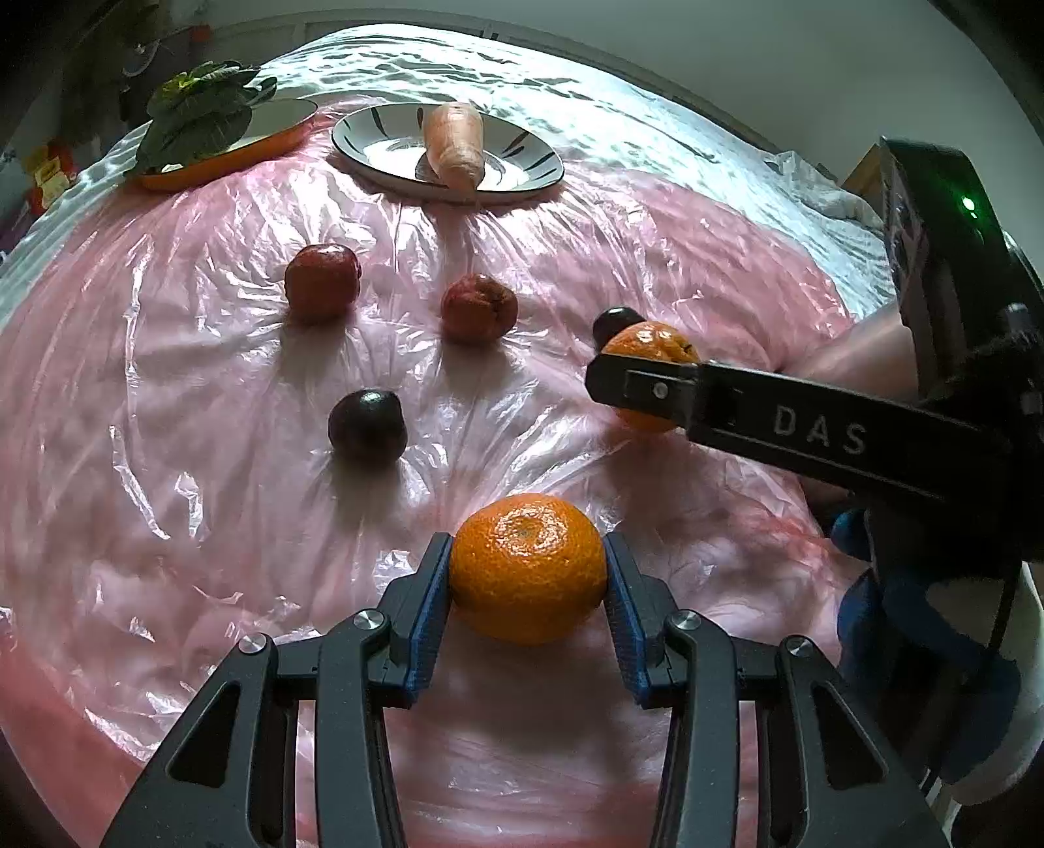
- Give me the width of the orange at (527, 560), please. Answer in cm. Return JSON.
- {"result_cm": 4.3}
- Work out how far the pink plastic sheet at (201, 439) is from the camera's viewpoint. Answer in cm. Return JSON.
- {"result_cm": 11.0}
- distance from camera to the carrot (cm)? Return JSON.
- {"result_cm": 22.1}
